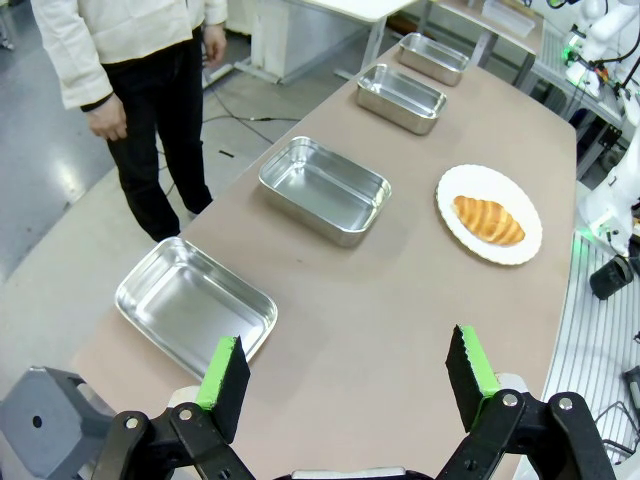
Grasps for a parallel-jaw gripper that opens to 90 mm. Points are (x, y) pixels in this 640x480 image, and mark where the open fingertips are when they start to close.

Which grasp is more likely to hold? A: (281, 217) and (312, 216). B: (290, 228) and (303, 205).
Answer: B

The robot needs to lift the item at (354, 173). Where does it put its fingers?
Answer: [[356, 210], [388, 229]]

